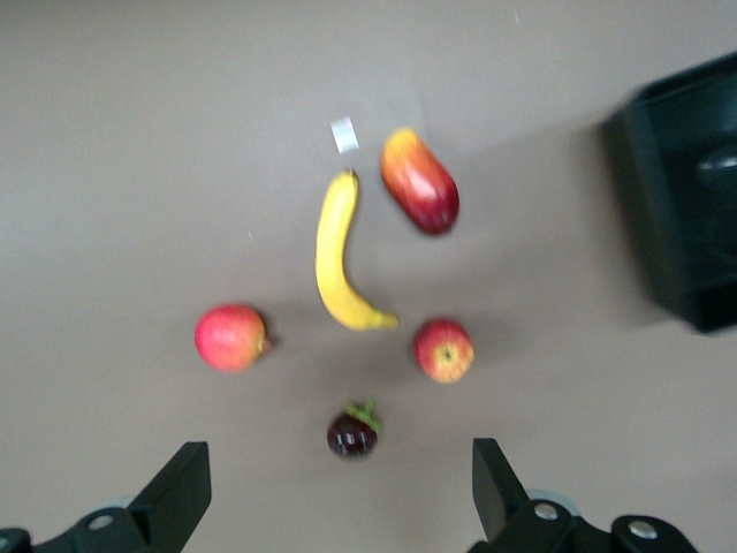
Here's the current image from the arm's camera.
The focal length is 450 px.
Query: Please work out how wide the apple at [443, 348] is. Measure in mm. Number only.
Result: 71
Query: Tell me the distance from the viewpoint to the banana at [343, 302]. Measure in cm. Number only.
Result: 51.6
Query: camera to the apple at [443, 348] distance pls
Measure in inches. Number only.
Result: 19.5
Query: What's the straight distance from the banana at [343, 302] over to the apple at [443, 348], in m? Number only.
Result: 0.125
